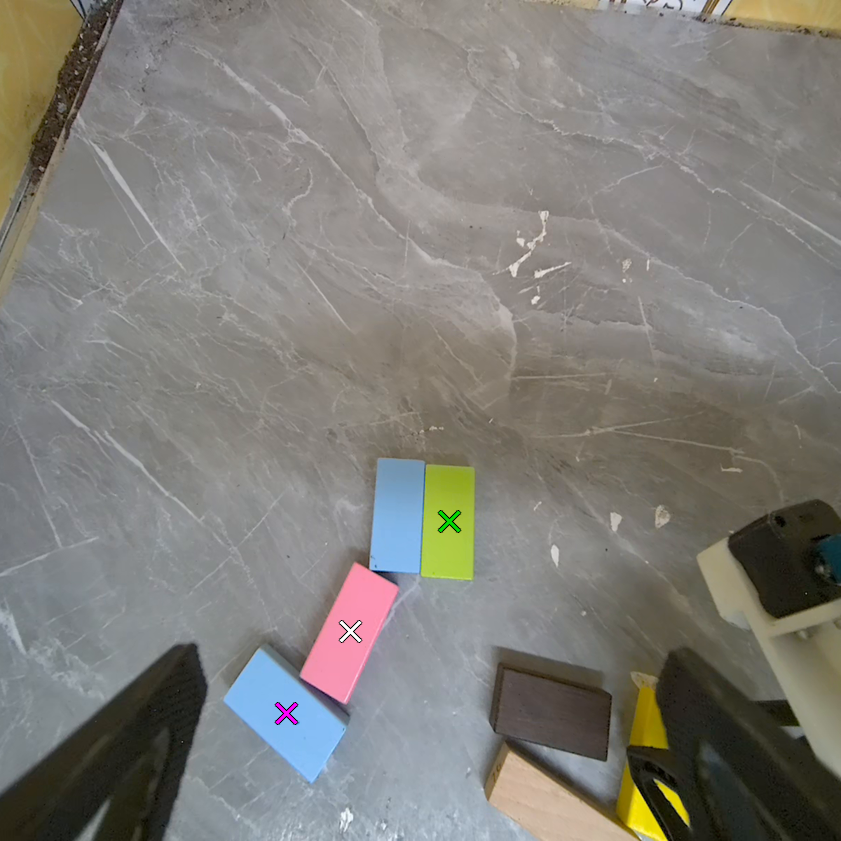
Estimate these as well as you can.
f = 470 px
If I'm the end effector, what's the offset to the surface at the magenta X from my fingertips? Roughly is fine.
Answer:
It's 7 cm to the left, 15 cm down and 9 cm forward.
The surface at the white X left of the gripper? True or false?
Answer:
true
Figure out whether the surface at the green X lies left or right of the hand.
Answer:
Right for the surface at the green X.
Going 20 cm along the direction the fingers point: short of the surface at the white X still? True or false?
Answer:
false
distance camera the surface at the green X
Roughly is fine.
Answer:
27 cm or so.
